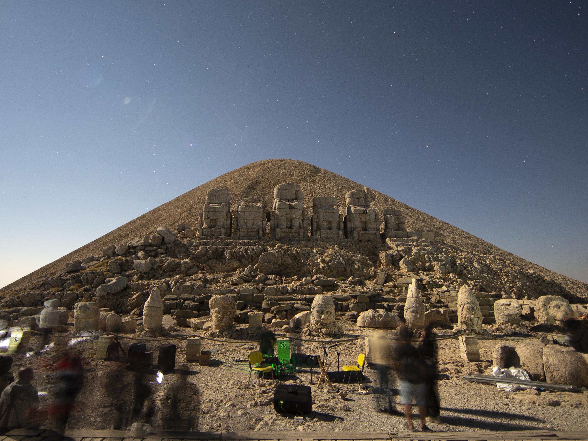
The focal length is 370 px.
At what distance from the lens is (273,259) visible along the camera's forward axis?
16955 mm

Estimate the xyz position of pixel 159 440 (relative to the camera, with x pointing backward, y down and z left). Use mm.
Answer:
(-3930, 2316, 1422)

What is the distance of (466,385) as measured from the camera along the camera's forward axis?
689cm

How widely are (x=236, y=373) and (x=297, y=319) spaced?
3914mm

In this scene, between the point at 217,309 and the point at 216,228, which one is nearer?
the point at 217,309

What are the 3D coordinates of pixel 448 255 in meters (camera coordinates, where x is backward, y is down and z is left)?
(-18.44, 1.73, -7.67)

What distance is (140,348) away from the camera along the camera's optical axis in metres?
7.02

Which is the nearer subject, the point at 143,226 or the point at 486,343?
the point at 486,343

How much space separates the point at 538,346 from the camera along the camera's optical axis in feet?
23.3

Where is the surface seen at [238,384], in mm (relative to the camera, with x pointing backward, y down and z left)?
(-7064, 3112, 1044)

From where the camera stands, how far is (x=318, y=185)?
57494mm

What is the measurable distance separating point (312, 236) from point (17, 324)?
12665 mm

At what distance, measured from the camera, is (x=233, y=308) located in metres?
11.2

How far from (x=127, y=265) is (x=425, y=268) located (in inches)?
540

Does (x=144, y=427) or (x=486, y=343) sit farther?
(x=486, y=343)

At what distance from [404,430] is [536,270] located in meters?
43.4

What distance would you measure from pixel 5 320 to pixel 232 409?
10.8 meters

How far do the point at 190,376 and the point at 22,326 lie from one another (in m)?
7.00

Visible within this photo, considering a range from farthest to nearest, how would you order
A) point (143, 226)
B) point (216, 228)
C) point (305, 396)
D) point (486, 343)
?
point (143, 226)
point (216, 228)
point (486, 343)
point (305, 396)

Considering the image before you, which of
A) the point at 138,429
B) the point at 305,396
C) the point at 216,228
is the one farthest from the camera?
the point at 216,228

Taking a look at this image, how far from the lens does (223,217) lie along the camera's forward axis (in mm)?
19664

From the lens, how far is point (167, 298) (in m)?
14.0

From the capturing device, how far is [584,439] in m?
3.91
